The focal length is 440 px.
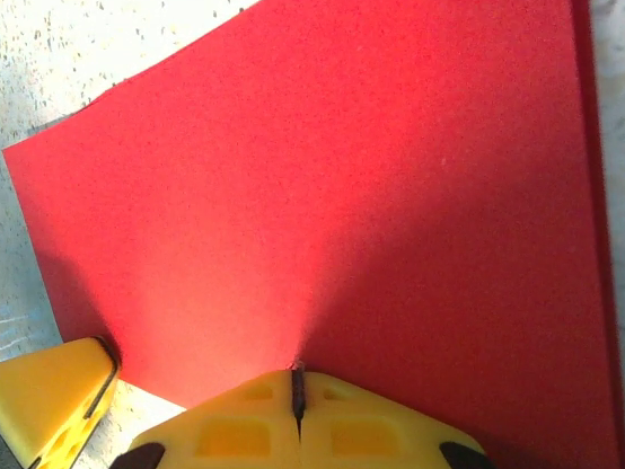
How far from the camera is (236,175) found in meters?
0.092

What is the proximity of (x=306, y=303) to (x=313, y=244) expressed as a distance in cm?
1.3

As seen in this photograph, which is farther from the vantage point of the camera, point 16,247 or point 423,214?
point 16,247

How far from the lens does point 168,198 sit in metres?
0.112

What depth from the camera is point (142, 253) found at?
0.419 feet

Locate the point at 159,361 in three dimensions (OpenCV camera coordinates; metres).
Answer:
(-0.048, 0.040, 0.136)

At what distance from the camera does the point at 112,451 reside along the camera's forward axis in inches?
7.31

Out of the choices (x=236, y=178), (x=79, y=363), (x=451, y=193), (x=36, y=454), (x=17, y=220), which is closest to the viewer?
(x=451, y=193)

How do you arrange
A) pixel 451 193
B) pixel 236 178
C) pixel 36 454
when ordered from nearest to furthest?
pixel 451 193 → pixel 236 178 → pixel 36 454

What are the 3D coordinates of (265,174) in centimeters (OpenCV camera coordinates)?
(-0.9, -1.2, 8.7)

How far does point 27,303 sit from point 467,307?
0.239m

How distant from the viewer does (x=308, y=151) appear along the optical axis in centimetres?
7.8

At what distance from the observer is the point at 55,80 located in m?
0.146

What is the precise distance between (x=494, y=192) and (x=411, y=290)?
21mm

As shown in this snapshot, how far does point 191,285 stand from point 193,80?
51mm

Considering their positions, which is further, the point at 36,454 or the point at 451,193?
the point at 36,454

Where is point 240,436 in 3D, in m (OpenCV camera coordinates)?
(-0.012, 0.033, 0.071)

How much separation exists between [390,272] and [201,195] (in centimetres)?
5.1

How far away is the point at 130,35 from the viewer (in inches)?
4.36

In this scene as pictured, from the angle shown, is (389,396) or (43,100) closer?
(389,396)

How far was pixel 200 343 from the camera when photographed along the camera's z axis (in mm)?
118

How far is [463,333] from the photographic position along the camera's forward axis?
0.067m

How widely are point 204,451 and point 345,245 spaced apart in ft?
0.129
